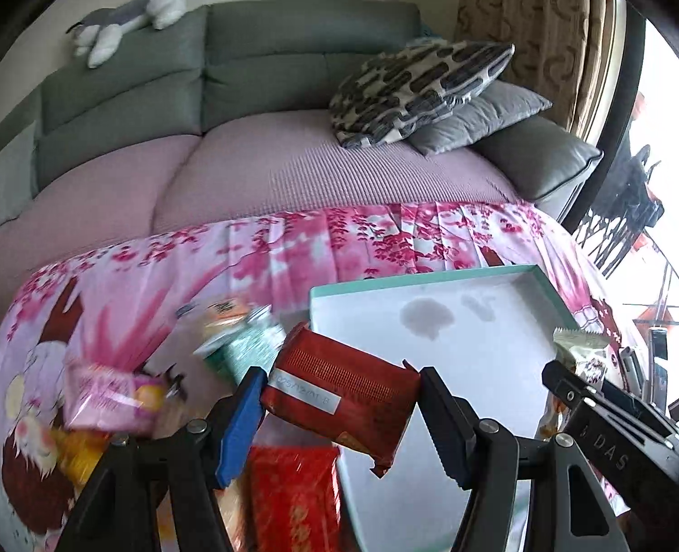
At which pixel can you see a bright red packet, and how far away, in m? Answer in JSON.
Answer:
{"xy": [296, 510], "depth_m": 0.120}

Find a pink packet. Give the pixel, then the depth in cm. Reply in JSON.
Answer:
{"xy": [110, 397], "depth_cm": 13.0}

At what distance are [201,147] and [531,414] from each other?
2.640 feet

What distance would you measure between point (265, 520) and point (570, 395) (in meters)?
0.196

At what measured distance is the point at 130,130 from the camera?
2.040ft

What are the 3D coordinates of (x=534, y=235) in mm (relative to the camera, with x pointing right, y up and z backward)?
(331, 76, -387)

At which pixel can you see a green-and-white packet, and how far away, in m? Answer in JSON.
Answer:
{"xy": [246, 347], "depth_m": 0.168}

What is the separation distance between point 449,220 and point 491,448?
371 mm

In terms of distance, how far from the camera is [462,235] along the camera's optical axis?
1.196ft

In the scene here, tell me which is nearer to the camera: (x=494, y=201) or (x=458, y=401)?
(x=458, y=401)

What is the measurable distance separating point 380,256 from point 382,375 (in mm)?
225

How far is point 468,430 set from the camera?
69 millimetres

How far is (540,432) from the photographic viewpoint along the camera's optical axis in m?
0.124

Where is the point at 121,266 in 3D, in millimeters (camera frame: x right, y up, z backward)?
(-288, 20, -286)

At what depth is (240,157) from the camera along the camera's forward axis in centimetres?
47.4

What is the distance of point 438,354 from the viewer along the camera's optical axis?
0.775 feet

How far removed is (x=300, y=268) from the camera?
11.77 inches

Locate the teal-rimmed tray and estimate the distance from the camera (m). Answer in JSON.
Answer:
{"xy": [423, 283], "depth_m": 0.273}

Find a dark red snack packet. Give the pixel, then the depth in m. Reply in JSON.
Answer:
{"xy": [346, 399], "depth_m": 0.102}

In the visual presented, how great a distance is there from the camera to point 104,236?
1.155 ft

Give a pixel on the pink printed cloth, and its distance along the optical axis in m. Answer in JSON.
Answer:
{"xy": [341, 251], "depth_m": 0.320}

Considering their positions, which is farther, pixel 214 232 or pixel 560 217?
pixel 560 217

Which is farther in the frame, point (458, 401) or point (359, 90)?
point (359, 90)
